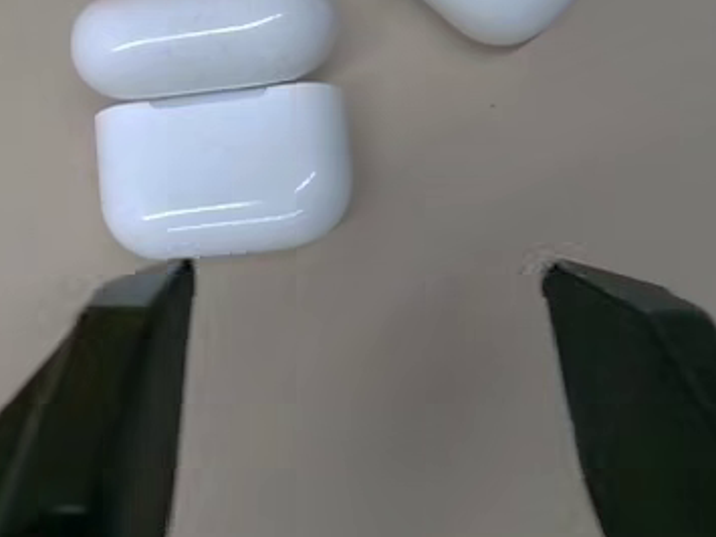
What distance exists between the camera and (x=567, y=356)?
99 mm

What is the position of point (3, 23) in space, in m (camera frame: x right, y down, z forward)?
(-0.069, -0.048, 0.147)

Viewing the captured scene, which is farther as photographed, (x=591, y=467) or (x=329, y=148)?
(x=329, y=148)

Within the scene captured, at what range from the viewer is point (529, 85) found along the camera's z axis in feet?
0.475

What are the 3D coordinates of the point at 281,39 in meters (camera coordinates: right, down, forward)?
(-0.012, -0.036, 0.122)

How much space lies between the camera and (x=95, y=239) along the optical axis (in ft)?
0.464

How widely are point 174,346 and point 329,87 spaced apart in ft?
0.176

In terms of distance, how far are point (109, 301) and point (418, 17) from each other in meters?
0.088

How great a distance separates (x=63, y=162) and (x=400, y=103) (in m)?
0.063

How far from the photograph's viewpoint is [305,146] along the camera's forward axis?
0.128 meters

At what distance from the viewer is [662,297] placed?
85 millimetres

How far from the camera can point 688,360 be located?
0.243 ft

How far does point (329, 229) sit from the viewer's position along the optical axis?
0.429 ft

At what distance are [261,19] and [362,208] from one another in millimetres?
37

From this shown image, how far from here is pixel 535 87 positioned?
5.70 inches

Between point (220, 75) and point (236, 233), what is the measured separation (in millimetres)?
25

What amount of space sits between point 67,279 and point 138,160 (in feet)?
0.091

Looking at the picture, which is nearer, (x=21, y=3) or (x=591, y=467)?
(x=591, y=467)

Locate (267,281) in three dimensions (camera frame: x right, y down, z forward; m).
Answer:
(-0.016, 0.002, 0.136)

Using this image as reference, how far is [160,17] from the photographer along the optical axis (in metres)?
0.120
